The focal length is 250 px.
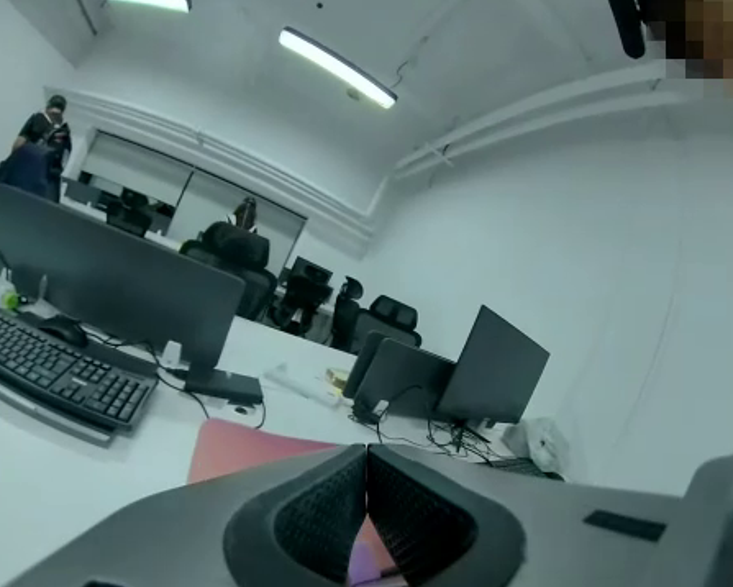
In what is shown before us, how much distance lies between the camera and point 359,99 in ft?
7.394

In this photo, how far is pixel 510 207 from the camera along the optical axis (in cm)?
183.9

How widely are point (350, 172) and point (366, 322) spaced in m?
2.526

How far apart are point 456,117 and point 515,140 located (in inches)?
29.05

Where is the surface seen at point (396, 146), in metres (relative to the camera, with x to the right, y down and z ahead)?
(0.415, -2.100, 3.318)

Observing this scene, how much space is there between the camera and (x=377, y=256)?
3532mm

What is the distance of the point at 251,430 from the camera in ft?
1.370

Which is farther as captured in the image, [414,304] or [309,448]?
[414,304]

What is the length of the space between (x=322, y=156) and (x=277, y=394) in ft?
11.224

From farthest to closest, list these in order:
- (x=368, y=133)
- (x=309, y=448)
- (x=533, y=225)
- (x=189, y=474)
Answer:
(x=368, y=133)
(x=533, y=225)
(x=309, y=448)
(x=189, y=474)

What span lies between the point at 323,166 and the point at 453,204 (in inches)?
72.86

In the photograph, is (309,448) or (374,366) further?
(374,366)

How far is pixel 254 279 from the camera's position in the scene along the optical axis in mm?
1205

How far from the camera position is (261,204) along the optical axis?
3.378m

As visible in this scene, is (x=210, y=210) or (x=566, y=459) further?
(x=210, y=210)

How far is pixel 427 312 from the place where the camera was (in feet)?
7.218

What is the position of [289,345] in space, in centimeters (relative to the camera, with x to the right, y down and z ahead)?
(-34.9, 23.0, 107.2)

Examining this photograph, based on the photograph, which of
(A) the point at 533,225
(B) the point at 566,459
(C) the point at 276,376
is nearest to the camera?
(C) the point at 276,376

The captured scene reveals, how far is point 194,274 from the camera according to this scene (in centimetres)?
49.6

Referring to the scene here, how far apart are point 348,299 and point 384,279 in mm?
1069

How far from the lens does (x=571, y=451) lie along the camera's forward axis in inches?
32.59

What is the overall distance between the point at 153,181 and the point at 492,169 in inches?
165.99

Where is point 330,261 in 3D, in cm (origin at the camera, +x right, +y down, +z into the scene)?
(-54.2, -48.8, 372.4)
